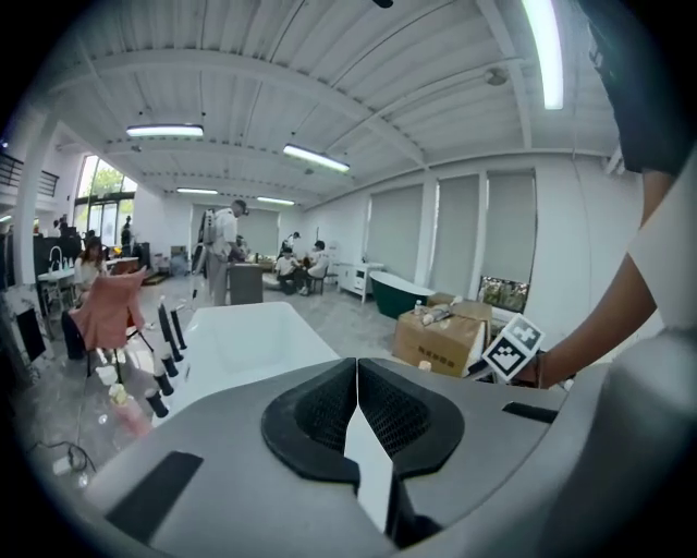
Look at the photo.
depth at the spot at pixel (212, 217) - 68.8 inches
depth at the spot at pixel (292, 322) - 44.6 inches
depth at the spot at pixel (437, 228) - 105.8 inches
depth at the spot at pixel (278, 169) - 131.2 inches
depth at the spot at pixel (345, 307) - 117.3 inches
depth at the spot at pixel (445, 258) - 102.6 inches
